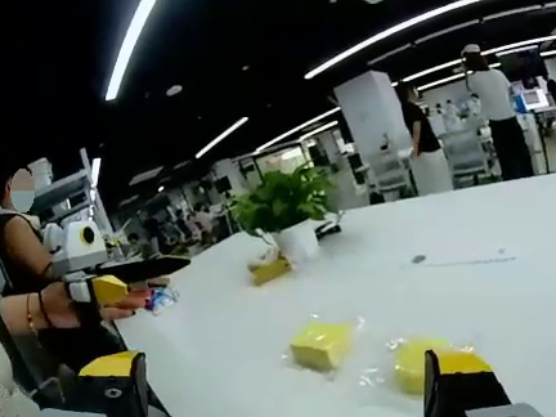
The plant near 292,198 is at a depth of 0.888 metres.
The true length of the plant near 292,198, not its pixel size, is 0.350 metres.
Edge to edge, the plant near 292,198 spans 0.188 metres.
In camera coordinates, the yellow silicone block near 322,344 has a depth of 0.403 metres.
